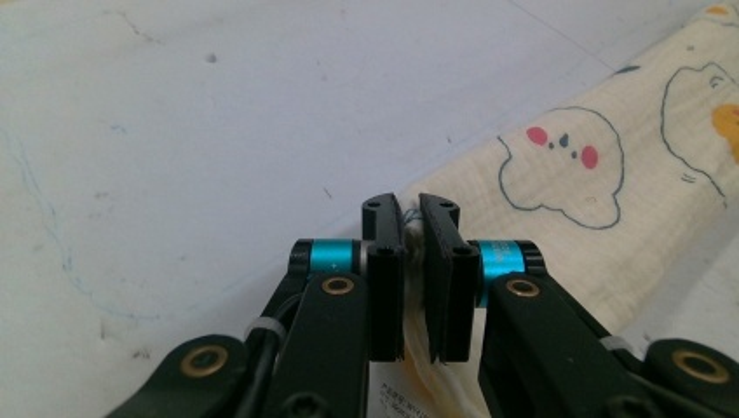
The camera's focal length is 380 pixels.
How far into the scene is the cloth at 610,175, counting from the camera (centimeters)? Use a full sentence.
The camera sees the cloth at 610,175 at a depth of 17.0 cm.
Quick check: how far is the spot at 112,108 from the cloth at 610,175 (centimeters)? Use a full sentence.
Measured point to point, the spot at 112,108 and the cloth at 610,175 are 22.8 cm apart.
closest to cam between the spot at 112,108 and the spot at 534,291? Use a full sentence.
Out of the spot at 112,108 and the spot at 534,291, closest to the camera is the spot at 534,291.
What is the depth value of the spot at 208,143 (centimeters)? Use a full sentence.
From the lens, the spot at 208,143 is about 16.5 cm away.
Compute the norm of the vector from the spot at 534,291 to the spot at 319,154. Report lengths in centimeters. Use a full sentence.
In the real scene, the spot at 534,291 and the spot at 319,154 are separated by 11.9 cm, point to point.
